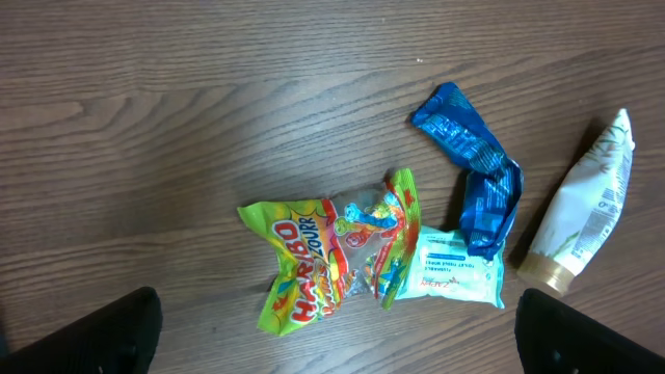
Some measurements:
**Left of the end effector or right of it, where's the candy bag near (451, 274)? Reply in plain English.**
Relative to the end effector, the candy bag near (451, 274) falls on the right.

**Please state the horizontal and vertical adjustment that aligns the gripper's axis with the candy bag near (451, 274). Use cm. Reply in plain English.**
To line the gripper up with the candy bag near (451, 274) in its own frame, it should move 11.9 centimeters right and 15.5 centimeters down.

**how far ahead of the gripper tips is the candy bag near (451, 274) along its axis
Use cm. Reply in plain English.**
The axial distance from the jaws to the candy bag near (451, 274) is 19.5 centimeters.

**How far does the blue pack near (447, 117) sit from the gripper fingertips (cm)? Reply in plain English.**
The gap between the jaw tips and the blue pack near (447, 117) is about 27.1 centimeters.

